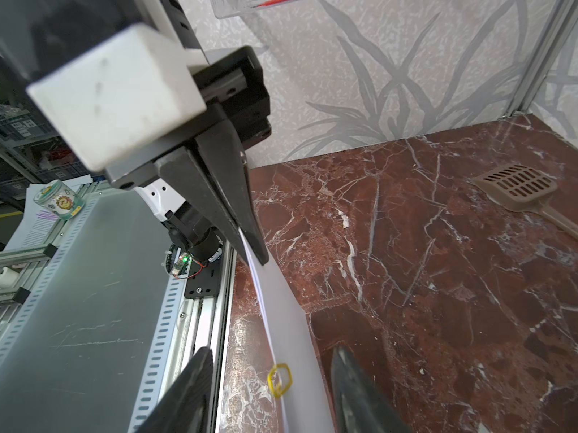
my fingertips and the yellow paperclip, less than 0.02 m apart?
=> No
